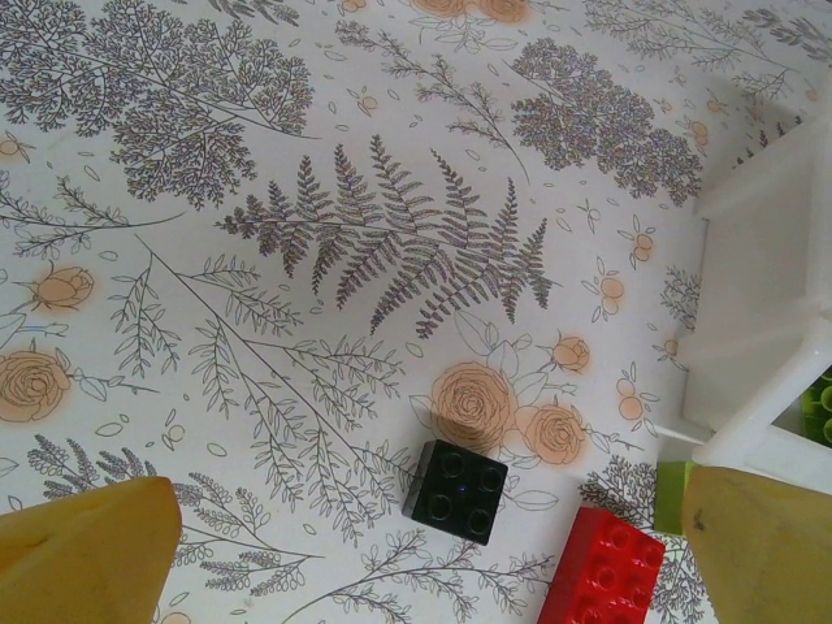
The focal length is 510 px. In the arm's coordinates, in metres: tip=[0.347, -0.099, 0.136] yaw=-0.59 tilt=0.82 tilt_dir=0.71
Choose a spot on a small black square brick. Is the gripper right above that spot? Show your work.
Small black square brick: at (455, 493)
Where the gripper would land: (348, 493)
Offset right in the image: about 0.038 m
Offset up in the image: about -0.001 m
Image right, in the arm's axes = (cos(yaw), sin(yaw)) = (cos(-0.59), sin(-0.59)) = (0.831, -0.556)
Image up, in the arm's axes = (-sin(yaw), cos(yaw)) = (0.556, 0.831)
Move = offset right * image right + offset up * image up = 0.038 * (0.831, -0.556) + (-0.001) * (0.556, 0.831) = (0.031, -0.022) m
New position = tip + move = (0.347, -0.099) + (0.031, -0.022) = (0.378, -0.121) m
Length of the move = sqrt(0.031^2 + (-0.022)^2) = 0.038 m
Lined up (within 0.02 m)? 0.038 >= 0.02, so no
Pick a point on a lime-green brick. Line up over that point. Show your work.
Lime-green brick: at (674, 473)
Where the gripper would land: (348, 493)
Offset right in the image: about 0.144 m
Offset up in the image: about 0.005 m
Image right, in the arm's axes = (cos(yaw), sin(yaw)) = (cos(-0.59), sin(-0.59)) = (0.831, -0.556)
Image up, in the arm's axes = (-sin(yaw), cos(yaw)) = (0.556, 0.831)
Move = offset right * image right + offset up * image up = 0.144 * (0.831, -0.556) + 0.005 * (0.556, 0.831) = (0.122, -0.076) m
New position = tip + move = (0.347, -0.099) + (0.122, -0.076) = (0.469, -0.175) m
Length of the move = sqrt(0.122^2 + (-0.076)^2) = 0.144 m
Lined up already (within 0.02 m)? 0.144 >= 0.02, so no
